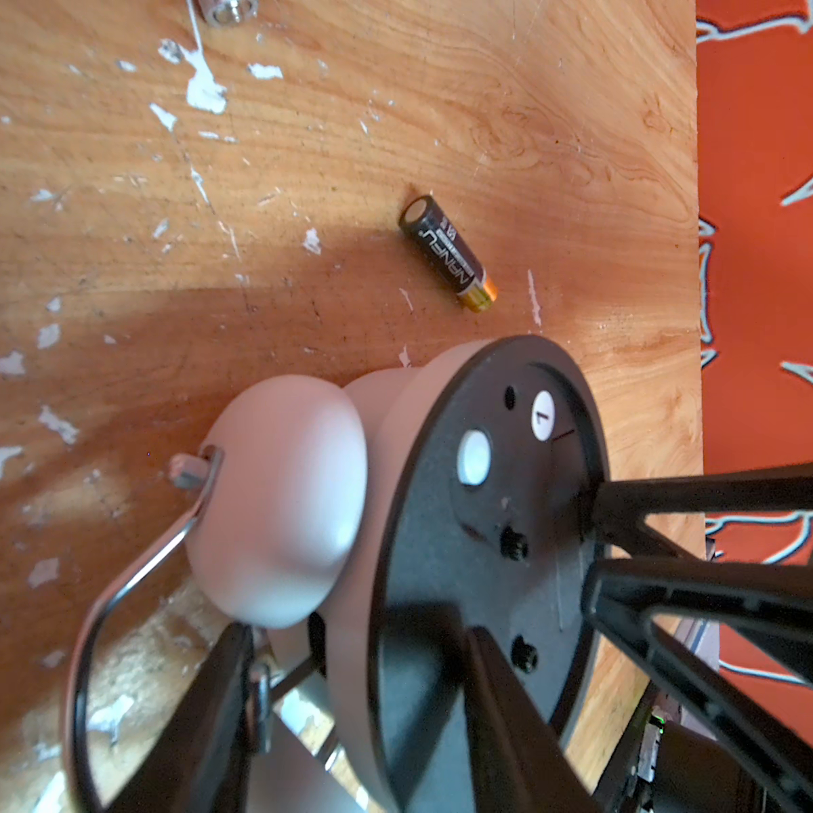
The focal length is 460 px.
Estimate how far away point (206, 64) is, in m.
0.111
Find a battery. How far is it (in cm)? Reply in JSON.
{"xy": [425, 221], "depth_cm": 15.0}
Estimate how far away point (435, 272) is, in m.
0.172
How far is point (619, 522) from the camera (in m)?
0.151
